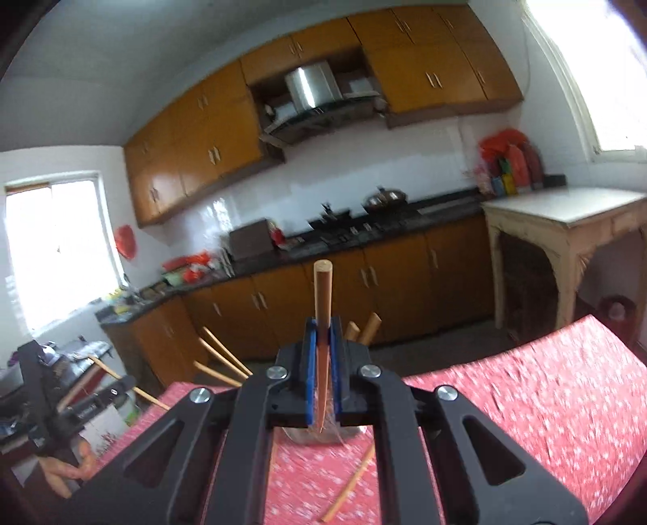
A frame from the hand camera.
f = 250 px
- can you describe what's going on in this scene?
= it's a kitchen seen through a wide, distorted lens, with brown cabinets along the walls and a dark countertop with cookware on it. in front, a black gripper is around an upright wooden stick above a pink patterned surface, with more sticks scattered about.
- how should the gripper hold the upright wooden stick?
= close the jaws gently on both sides of it and keep it upright while lifting straight up.
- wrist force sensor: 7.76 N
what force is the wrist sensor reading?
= 7.76 N
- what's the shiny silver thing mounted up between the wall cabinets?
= that's a range hood.
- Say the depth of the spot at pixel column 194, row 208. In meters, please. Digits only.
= 2.24
